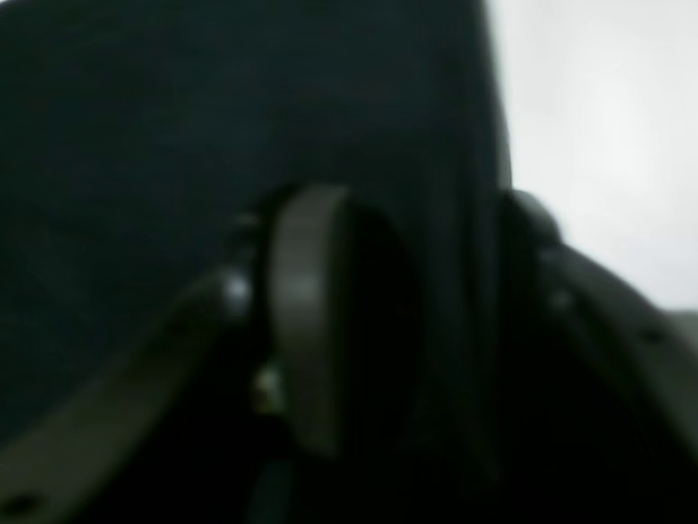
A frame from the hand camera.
Depth check: is the spot at (666, 2) in front of the spot at (41, 223) from the camera's point of view?
[1] No [2] Yes
2
Which is the more faraway one, the spot at (488, 186) or the spot at (50, 324)?
[1] the spot at (50, 324) [2] the spot at (488, 186)
1
10 cm: is the spot at (144, 273) farther than that from the camera?
[1] Yes [2] No
1
From the camera, how far is the spot at (173, 89)?
[1] 14 cm [2] 8 cm [3] 22 cm
1
I'd like the distance from the camera to the spot at (5, 409).
[1] 15 cm [2] 7 cm [3] 32 cm
1
